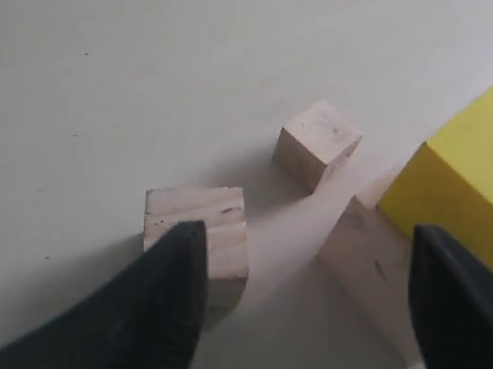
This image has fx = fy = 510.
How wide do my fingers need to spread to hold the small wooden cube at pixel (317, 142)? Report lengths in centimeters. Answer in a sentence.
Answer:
A gripper closing on the small wooden cube at pixel (317, 142) needs an opening of about 5.0 centimeters.
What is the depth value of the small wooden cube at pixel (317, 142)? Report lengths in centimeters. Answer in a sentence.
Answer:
The depth of the small wooden cube at pixel (317, 142) is 32.0 centimeters.
